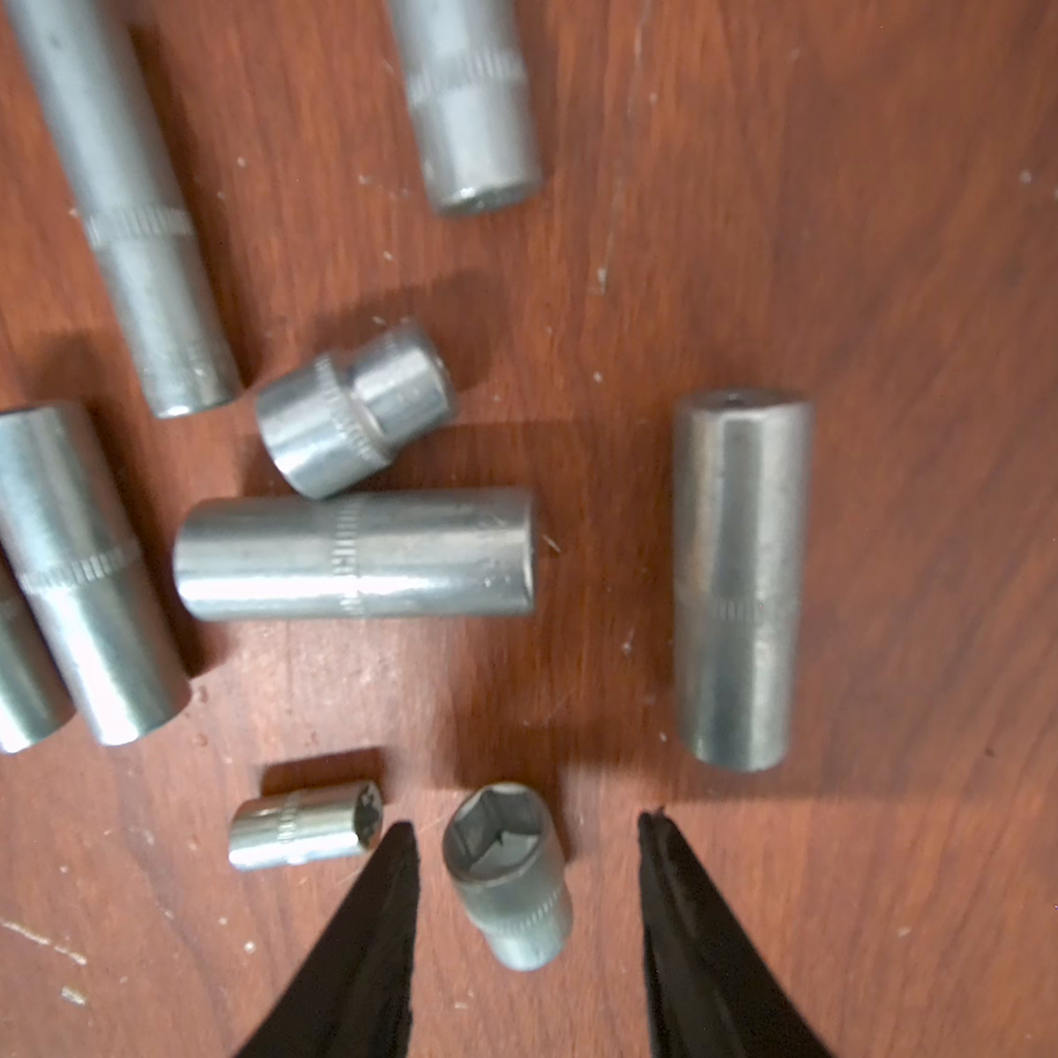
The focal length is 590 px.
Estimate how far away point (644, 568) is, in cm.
8.9
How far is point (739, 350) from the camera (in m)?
0.079
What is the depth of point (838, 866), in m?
0.104
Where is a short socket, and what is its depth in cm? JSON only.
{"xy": [512, 877], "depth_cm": 8.8}
